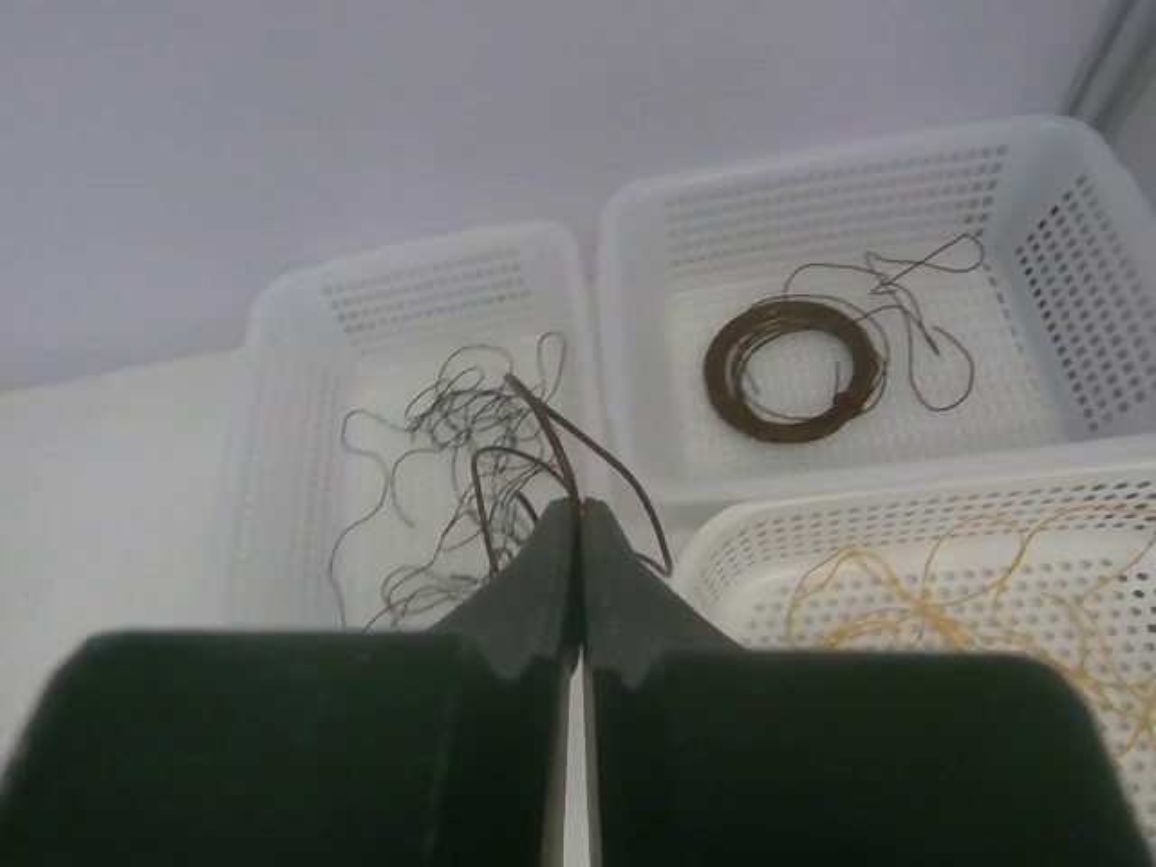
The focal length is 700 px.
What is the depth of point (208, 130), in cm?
48.2
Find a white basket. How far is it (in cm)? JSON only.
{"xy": [1053, 316], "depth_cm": 51.3}
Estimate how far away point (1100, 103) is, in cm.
48.9
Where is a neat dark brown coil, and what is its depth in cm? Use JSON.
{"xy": [777, 316], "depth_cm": 57.1}
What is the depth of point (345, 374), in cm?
62.2
